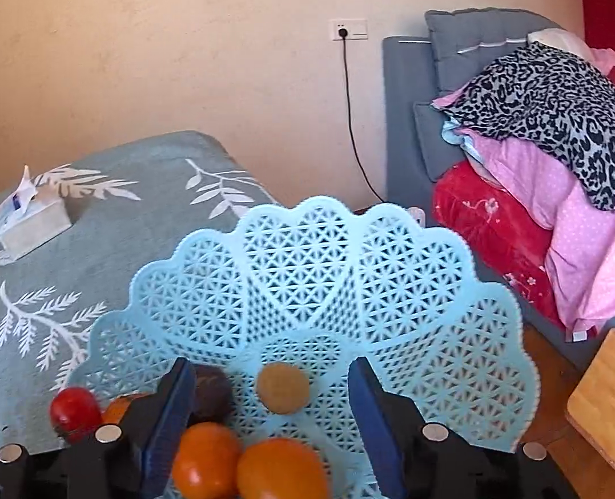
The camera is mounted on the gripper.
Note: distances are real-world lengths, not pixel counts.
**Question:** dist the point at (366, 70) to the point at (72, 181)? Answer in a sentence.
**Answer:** I get 125.9 centimetres.

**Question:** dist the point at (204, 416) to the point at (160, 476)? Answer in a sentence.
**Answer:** I get 9.2 centimetres.

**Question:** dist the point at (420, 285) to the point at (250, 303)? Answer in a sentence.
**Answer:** I get 10.5 centimetres.

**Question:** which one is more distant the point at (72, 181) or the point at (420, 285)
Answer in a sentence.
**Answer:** It's the point at (72, 181).

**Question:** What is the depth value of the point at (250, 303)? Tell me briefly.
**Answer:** About 21.9 centimetres from the camera.

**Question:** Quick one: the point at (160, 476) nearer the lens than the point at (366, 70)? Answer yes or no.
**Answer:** yes

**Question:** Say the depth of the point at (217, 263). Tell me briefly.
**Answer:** Estimated at 21.7 centimetres.

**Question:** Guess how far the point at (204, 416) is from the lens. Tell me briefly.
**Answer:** Depth: 15.4 centimetres.

